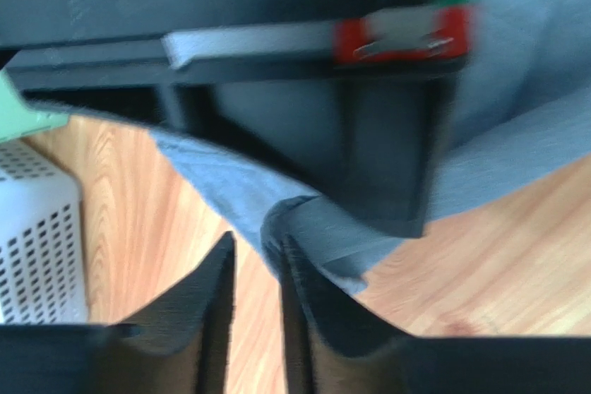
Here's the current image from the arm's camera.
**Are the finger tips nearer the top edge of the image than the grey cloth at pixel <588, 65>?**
no

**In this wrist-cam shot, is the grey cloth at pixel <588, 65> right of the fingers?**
yes

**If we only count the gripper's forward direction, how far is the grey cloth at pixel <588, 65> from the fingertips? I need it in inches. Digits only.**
1.8

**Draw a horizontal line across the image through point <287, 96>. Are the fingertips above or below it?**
below

